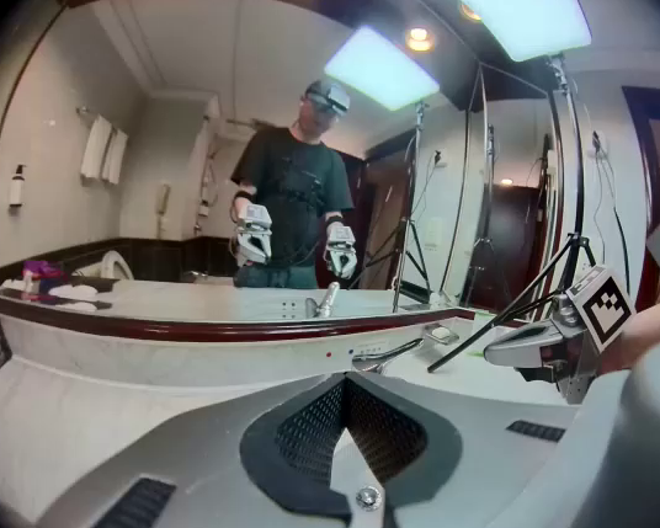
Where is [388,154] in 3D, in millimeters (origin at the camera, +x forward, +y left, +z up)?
(1629, -553, 1080)

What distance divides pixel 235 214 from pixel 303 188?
12.63 inches

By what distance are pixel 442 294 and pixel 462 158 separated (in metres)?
0.776

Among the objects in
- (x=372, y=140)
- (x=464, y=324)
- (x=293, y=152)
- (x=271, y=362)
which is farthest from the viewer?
(x=372, y=140)

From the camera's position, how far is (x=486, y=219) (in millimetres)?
699

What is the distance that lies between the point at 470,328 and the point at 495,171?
77.7 cm

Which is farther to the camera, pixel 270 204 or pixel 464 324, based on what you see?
pixel 270 204

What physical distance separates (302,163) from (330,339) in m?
0.770

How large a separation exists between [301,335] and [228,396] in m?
0.171

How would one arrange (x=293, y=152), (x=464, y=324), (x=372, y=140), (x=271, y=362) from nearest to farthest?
1. (x=271, y=362)
2. (x=464, y=324)
3. (x=293, y=152)
4. (x=372, y=140)

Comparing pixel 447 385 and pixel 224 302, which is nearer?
pixel 447 385

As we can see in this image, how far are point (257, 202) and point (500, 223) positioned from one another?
111.4 centimetres

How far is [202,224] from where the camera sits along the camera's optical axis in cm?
177.9

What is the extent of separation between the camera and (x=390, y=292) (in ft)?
3.768

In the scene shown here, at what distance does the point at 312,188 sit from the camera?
2.740 feet

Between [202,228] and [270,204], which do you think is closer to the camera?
[270,204]

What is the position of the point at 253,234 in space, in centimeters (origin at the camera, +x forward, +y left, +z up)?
(55.6, 23.8, 9.3)

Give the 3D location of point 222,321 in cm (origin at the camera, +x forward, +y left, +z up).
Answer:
(26.1, 16.9, -8.8)

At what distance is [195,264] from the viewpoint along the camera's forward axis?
5.683 ft

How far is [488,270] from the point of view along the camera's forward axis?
0.691 meters

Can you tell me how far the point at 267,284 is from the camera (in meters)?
0.868

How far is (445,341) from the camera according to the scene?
1.325ft

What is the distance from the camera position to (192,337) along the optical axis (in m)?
0.235
